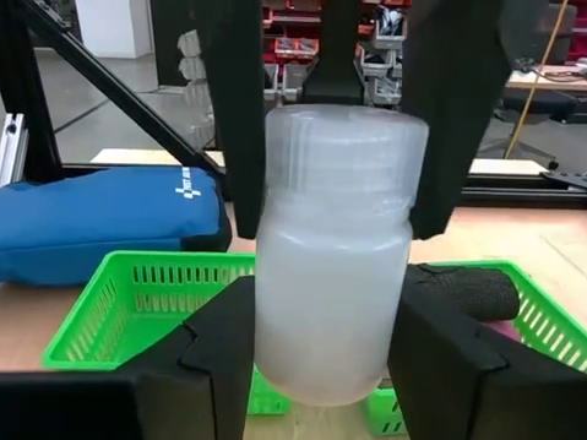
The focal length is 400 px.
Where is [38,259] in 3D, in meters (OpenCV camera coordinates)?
(-0.205, 0.032, 0.306)

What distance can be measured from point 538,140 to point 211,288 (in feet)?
12.31

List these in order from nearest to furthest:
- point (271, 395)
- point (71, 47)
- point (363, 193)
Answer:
point (363, 193)
point (271, 395)
point (71, 47)

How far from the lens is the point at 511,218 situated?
1.639 ft

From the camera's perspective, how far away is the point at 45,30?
0.40 meters

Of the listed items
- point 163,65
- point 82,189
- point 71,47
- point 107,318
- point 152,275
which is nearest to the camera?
point 107,318

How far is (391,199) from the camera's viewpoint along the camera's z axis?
7.2 cm

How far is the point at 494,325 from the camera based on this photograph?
0.903 feet

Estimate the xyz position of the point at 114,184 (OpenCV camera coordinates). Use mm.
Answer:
(-181, -36, 390)

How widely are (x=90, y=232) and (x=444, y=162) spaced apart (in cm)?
31.2

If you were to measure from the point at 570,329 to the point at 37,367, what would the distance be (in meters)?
0.36

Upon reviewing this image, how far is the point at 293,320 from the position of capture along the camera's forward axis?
8.0 cm

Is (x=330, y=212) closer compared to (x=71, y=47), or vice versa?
(x=330, y=212)

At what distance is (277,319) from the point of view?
3.25 inches

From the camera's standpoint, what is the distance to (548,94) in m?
2.66

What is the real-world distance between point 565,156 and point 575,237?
3107mm

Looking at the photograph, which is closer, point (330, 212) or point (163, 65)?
point (330, 212)

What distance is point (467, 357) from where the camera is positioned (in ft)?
0.21

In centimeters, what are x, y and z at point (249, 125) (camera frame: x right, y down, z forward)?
(-0.8, -1.7, 7.1)

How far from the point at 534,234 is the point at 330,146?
1.604 feet

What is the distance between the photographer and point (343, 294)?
0.08 meters

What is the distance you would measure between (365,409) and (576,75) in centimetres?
247.6

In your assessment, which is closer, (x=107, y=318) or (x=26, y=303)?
(x=107, y=318)
